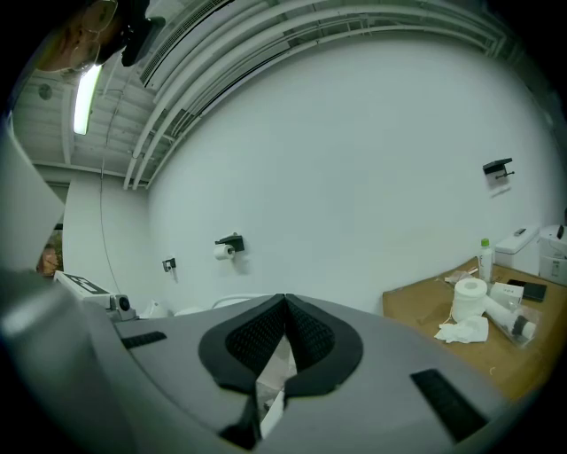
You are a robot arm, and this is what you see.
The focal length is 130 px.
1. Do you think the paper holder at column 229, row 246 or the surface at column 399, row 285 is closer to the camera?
I'd say the surface at column 399, row 285.
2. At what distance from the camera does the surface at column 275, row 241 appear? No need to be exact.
Somewhere near 74cm.
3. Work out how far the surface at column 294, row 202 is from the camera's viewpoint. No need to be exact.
69cm, roughly.
